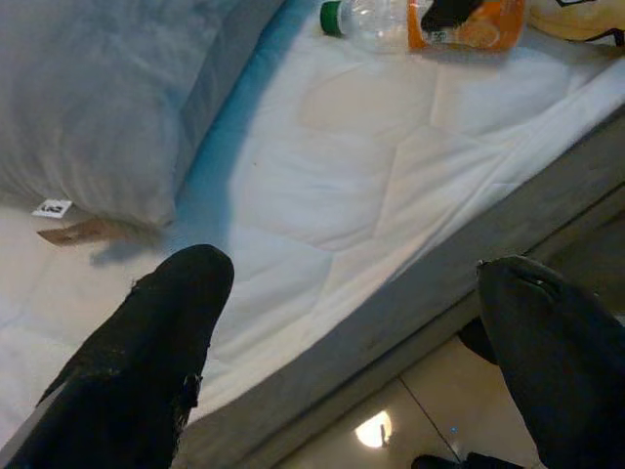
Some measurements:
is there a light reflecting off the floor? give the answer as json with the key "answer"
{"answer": "yes"}
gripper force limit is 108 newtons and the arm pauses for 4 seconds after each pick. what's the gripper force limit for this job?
the gripper force limit is 108 newtons.
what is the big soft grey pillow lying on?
the grey pillow is lying on a white quilted mattress.
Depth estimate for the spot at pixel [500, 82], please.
~34.6 cm
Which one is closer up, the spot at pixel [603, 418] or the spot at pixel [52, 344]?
the spot at pixel [603, 418]
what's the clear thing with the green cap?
it's a plastic bottle with an orange label.
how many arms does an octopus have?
an octopus has eight arms.
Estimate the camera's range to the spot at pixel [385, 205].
~33.1 cm
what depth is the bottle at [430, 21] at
~35.5 cm
